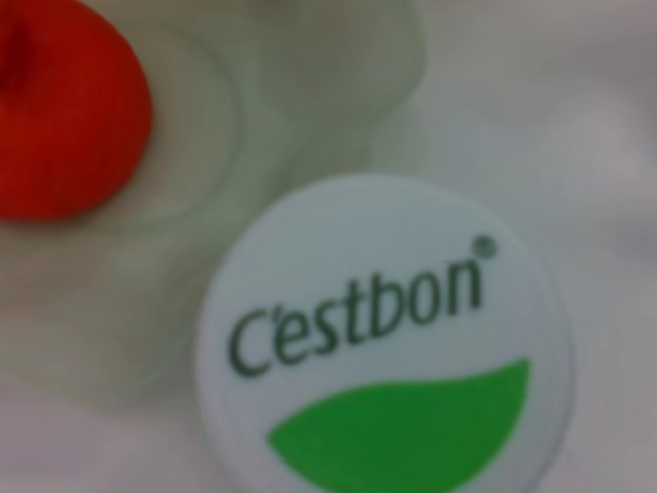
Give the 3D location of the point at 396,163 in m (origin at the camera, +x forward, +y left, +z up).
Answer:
(0.248, -0.030, 0.034)

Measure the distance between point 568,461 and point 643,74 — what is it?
155mm

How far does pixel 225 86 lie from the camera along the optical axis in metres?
0.26

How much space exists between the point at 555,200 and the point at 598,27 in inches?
3.12

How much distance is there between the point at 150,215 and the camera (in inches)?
9.64

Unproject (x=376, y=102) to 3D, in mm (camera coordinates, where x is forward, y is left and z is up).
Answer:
(254, -22, 60)

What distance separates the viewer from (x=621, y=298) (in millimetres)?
232

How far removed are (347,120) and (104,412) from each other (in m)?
0.14

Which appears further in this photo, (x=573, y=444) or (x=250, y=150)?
(x=250, y=150)

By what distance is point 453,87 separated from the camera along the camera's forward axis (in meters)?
0.26

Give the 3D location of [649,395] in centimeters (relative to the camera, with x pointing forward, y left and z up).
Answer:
(22.3, -11.6, -5.2)

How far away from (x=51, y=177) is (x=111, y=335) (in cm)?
6.2

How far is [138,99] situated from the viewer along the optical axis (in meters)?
0.23

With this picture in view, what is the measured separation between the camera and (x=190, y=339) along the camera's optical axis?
0.23 meters

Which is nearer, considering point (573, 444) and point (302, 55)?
point (573, 444)

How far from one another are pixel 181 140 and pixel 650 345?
0.19 metres

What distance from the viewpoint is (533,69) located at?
256 mm

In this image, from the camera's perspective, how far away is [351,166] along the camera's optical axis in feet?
0.81

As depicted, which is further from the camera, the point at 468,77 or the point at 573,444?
the point at 468,77

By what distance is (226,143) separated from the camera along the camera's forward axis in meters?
0.25

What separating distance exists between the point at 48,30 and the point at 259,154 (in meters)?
0.09
